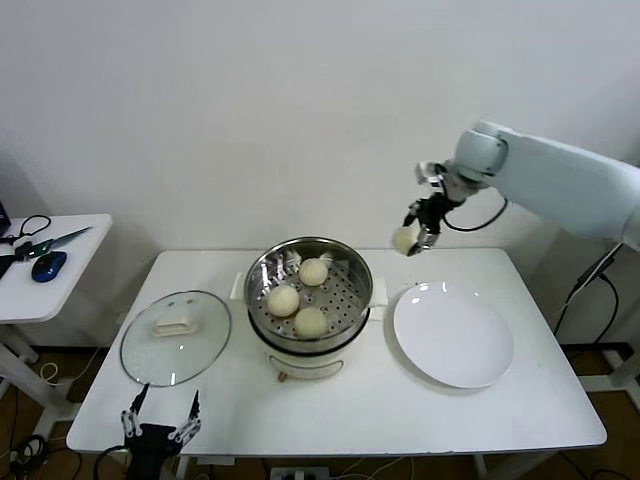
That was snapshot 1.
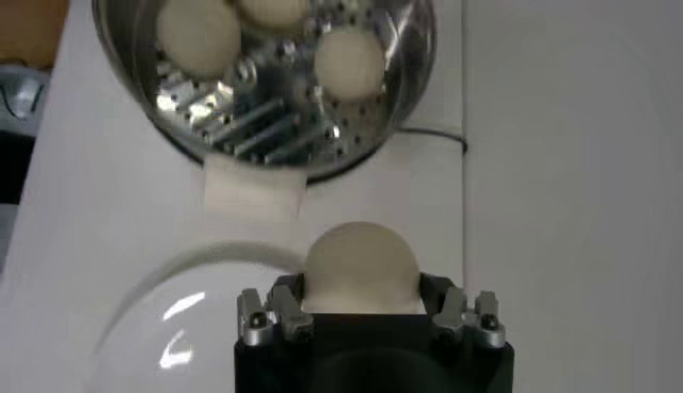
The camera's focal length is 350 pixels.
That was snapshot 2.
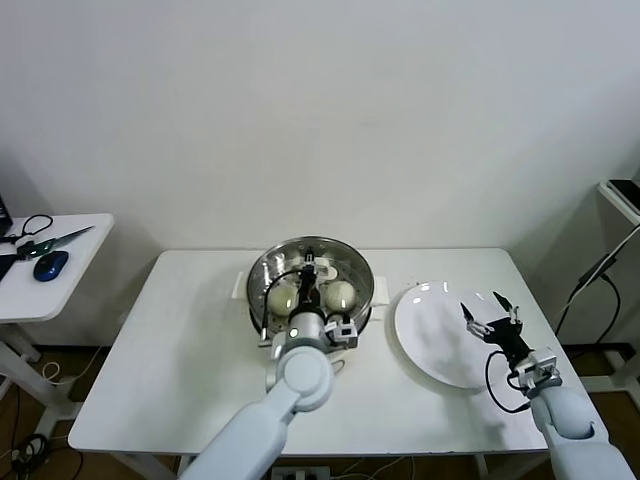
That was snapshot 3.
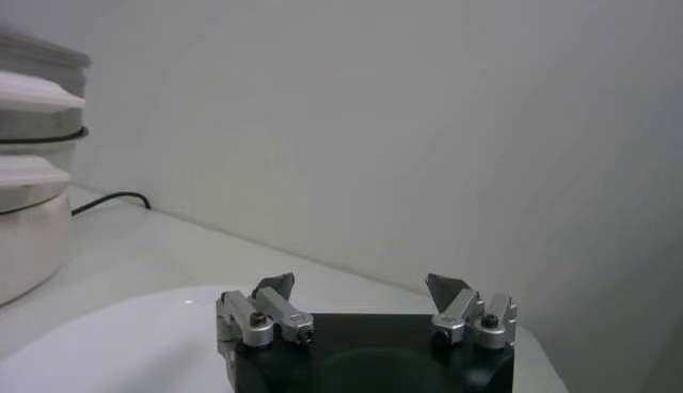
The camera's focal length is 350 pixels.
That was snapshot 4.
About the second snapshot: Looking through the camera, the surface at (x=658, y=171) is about 65 centimetres away.
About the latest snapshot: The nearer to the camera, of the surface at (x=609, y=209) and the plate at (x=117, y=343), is the plate at (x=117, y=343).
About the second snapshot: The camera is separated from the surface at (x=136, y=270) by 44 centimetres.
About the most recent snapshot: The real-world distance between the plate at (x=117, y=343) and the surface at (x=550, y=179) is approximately 50 centimetres.
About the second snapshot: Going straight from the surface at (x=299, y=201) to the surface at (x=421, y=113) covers 34 centimetres.
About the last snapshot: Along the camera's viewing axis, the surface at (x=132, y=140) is 59 centimetres out.
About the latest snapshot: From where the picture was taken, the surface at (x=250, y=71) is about 53 centimetres away.
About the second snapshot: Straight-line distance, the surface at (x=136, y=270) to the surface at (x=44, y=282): 10 centimetres.
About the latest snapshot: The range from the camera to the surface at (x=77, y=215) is 51 centimetres.
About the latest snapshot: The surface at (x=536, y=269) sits 48 centimetres from the camera.
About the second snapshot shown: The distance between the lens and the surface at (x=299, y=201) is 30 centimetres.
